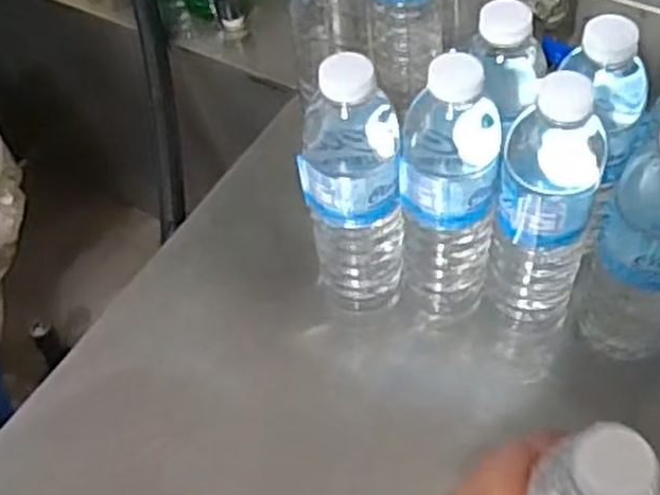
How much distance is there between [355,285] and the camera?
605 millimetres

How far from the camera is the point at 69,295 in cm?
104.5

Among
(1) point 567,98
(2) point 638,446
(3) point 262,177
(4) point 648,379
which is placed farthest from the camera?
(3) point 262,177

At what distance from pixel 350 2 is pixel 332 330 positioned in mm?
235

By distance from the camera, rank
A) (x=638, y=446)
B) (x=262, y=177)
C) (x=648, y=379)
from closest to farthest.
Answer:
(x=638, y=446) → (x=648, y=379) → (x=262, y=177)

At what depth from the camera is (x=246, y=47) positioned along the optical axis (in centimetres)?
82.5

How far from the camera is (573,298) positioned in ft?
1.894

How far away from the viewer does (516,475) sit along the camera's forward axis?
1.231ft

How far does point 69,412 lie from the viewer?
0.570 metres

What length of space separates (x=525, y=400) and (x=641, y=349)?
8.9cm

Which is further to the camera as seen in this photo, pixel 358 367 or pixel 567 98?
pixel 358 367

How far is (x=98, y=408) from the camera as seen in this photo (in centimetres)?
57.0

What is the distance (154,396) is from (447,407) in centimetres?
20.4

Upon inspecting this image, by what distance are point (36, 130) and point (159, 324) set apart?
0.562 m

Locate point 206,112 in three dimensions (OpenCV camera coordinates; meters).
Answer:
(-0.127, -0.140, 0.859)

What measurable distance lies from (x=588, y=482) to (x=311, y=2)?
374 millimetres

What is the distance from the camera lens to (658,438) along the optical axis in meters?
0.549

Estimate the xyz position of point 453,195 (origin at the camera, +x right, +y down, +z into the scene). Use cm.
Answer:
(7.7, -3.2, 50.1)

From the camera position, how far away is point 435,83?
18.02 inches

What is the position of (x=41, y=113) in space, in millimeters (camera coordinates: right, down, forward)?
(-357, -167, 1050)

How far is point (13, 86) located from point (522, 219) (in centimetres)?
75.8

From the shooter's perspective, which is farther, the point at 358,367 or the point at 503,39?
the point at 358,367
